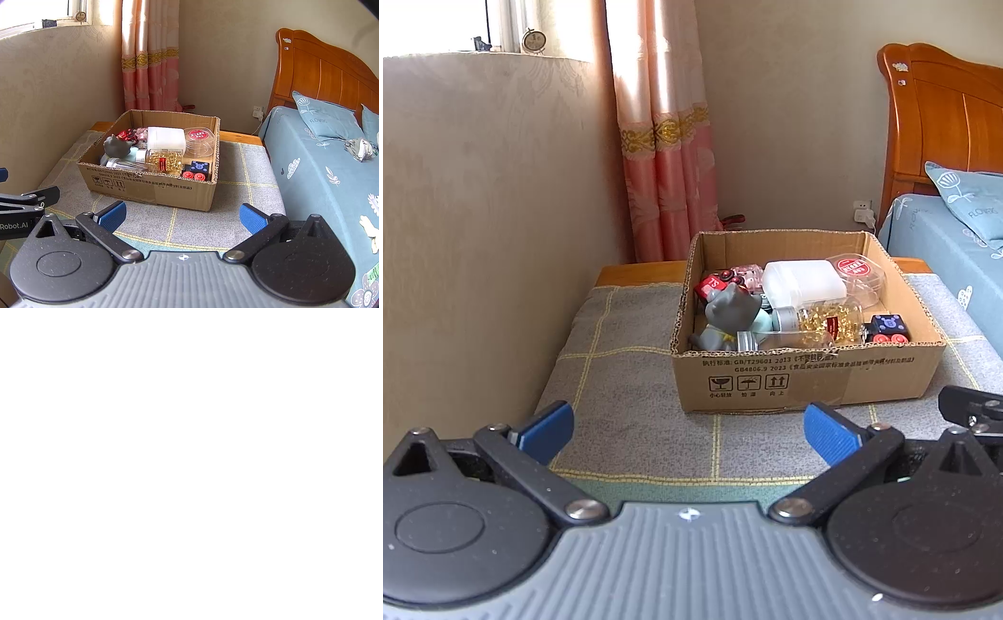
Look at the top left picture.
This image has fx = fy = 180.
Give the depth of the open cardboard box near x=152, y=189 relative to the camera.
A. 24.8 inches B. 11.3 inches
B. 11.3 inches
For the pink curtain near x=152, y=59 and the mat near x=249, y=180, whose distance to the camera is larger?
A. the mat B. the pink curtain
B. the pink curtain
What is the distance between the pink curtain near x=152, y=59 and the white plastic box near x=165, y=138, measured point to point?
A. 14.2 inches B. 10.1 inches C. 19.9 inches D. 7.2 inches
C. 19.9 inches
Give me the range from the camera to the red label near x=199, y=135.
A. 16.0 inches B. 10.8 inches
A. 16.0 inches
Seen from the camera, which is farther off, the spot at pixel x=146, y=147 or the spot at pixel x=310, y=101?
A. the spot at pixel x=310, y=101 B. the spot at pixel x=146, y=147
A. the spot at pixel x=310, y=101
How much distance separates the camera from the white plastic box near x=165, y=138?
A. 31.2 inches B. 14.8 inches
B. 14.8 inches
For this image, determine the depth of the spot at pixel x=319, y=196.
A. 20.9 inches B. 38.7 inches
A. 20.9 inches
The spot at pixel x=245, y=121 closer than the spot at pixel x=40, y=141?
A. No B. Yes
A. No
